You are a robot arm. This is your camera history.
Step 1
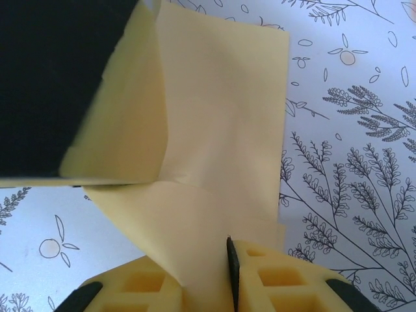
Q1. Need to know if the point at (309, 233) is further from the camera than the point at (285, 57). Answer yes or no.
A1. no

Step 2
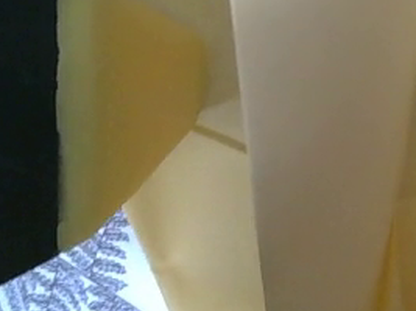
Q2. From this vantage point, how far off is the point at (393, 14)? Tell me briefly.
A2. Roughly 9.1 centimeters from the viewpoint.

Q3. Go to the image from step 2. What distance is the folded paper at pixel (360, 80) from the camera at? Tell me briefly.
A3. 9.1 centimeters or so.

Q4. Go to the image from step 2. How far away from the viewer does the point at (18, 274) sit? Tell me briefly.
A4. Roughly 7.7 centimeters.

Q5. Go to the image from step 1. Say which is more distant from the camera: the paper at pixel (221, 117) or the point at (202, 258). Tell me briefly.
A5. The paper at pixel (221, 117), I'd say.

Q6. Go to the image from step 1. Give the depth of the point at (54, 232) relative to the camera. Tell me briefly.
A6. Approximately 10.9 centimeters.

